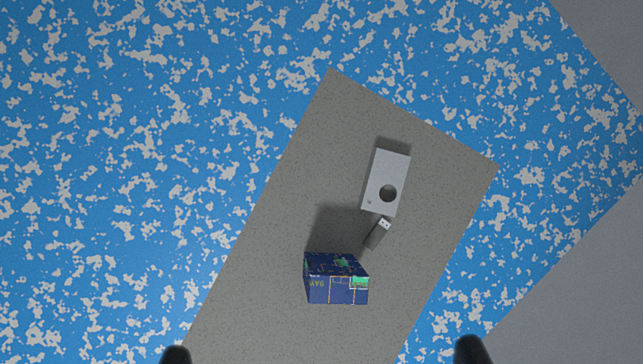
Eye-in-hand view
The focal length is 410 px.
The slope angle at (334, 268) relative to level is 90 deg.
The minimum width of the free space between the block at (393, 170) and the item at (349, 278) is 5.8 cm.
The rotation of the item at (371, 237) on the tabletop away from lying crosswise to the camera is 54 deg.
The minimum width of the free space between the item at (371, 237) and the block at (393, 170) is 0.5 cm.
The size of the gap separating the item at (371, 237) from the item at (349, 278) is 1.7 cm.
